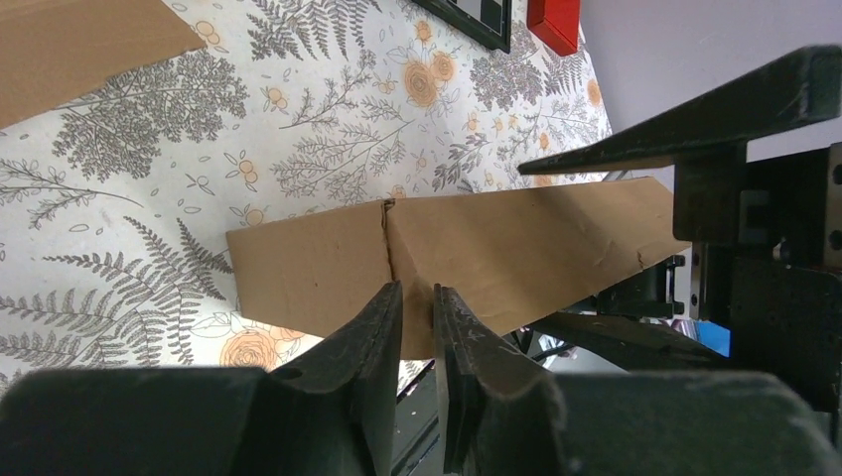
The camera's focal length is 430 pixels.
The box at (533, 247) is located 7 cm from the end effector's fingertips.
